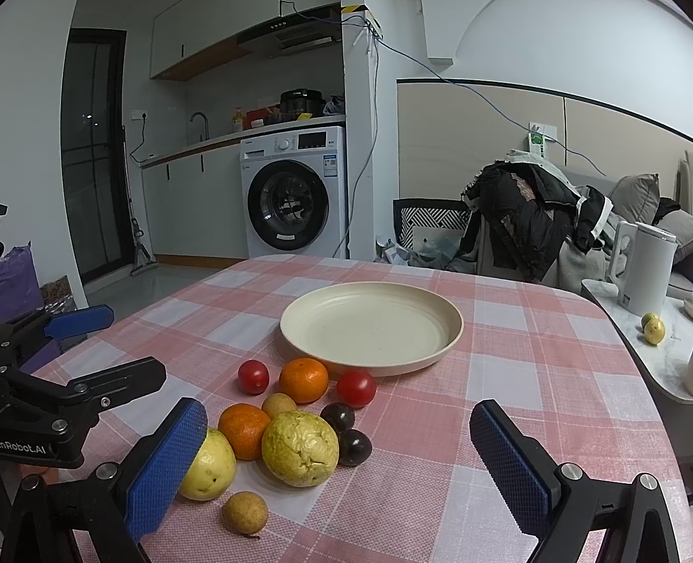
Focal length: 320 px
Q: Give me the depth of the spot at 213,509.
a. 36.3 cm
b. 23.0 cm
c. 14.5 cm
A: c. 14.5 cm
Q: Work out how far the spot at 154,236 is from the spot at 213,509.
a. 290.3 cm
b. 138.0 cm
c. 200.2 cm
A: a. 290.3 cm
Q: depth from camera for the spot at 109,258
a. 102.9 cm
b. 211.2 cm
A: b. 211.2 cm
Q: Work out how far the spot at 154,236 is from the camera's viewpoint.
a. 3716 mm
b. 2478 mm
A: b. 2478 mm
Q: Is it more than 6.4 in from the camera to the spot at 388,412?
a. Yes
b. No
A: a. Yes
